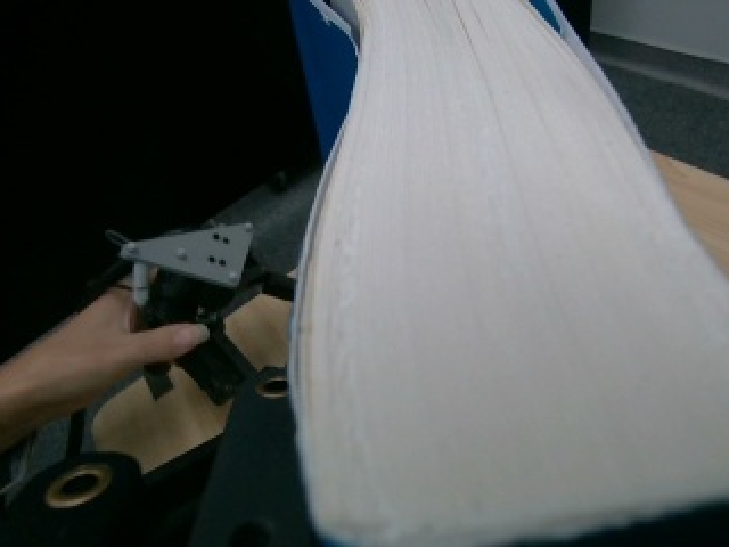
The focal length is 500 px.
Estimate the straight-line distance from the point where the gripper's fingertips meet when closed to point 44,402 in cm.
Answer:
37.8

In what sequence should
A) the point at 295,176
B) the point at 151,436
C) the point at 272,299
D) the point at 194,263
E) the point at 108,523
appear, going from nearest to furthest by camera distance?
the point at 108,523
the point at 194,263
the point at 151,436
the point at 272,299
the point at 295,176

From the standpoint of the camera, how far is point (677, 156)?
1.253 meters

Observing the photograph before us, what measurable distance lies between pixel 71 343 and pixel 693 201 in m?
0.532

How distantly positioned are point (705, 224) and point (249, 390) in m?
0.462

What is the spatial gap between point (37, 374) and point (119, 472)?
0.372 metres

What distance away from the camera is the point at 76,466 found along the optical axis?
0.068m

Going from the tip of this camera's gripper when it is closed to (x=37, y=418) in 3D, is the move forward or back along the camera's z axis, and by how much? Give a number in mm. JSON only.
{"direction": "forward", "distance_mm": 276}

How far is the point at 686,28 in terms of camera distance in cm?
135.1

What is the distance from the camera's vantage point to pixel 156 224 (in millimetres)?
1447

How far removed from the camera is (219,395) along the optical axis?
0.384 metres

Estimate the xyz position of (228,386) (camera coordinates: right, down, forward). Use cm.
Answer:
(-10.1, 8.5, 38.0)

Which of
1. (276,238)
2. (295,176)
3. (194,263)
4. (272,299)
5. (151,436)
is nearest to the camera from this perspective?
(194,263)

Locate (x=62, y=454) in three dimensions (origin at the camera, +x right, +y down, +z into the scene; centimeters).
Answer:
(-75.3, 45.4, 129.7)

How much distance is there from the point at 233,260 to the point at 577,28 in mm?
1523

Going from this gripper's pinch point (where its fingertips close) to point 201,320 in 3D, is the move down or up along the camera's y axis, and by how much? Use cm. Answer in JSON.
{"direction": "down", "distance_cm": 2.9}

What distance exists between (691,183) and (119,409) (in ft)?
1.920

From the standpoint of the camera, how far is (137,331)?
382mm

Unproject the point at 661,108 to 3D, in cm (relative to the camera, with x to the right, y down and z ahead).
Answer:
(88.1, -49.1, 139.3)

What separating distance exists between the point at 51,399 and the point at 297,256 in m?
1.091

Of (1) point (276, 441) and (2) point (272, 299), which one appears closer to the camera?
(1) point (276, 441)

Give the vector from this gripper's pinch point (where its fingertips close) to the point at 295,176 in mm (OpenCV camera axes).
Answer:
(-253, -340, 1619)

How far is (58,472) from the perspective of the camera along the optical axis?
0.067 m

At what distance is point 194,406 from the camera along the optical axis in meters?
0.463

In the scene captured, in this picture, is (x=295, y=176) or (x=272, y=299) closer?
(x=272, y=299)

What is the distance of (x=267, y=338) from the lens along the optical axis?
0.494 meters

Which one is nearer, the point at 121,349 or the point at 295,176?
the point at 121,349
